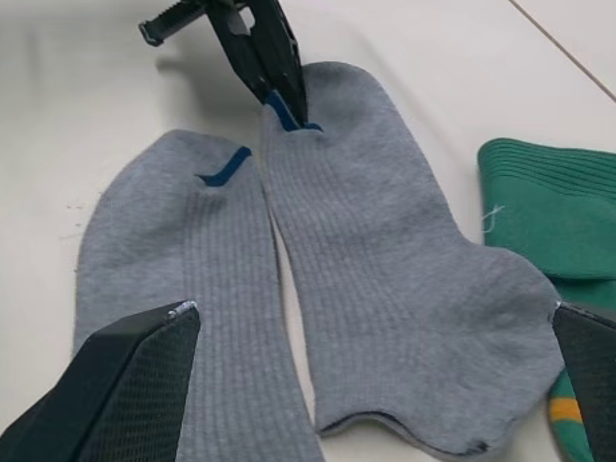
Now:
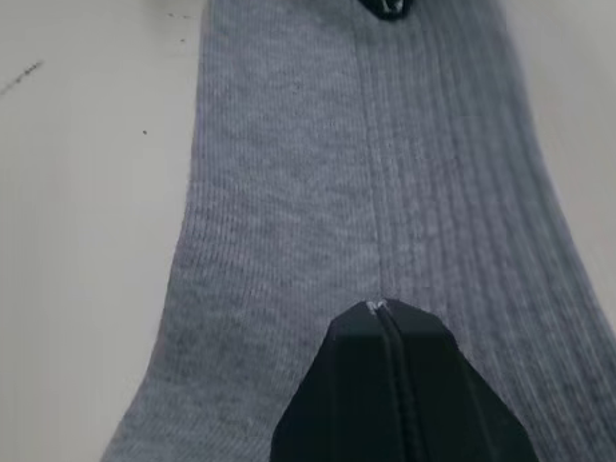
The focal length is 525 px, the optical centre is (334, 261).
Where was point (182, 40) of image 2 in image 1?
[81, 224]
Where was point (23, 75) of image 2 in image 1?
out of view
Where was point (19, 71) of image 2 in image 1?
out of view
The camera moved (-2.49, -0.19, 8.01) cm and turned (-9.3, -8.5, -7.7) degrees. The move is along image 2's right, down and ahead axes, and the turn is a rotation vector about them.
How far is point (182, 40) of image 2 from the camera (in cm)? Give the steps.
Same point in image 1: (81, 224)
Lens distortion: small
Corrected for the turn = (81, 224) rotated by (9.3, 8.5, 7.7) degrees = (178, 113)
Disparity in y = 113 - 40 = 73 px
Pixels from centre = 113 - 261 = -148 px
Depth = (focal length * move down - pixels from centre * move ahead) / disparity = (525 * (-0.19) - (-148) * 8.01) / 73 = (-99.75 - (-1185.48)) / 73 = 1085.73 / 73 = 14.9 cm
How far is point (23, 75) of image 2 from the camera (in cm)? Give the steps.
Same point in image 1: out of view, so can't triangulate
Depth ≈ 14.0 cm
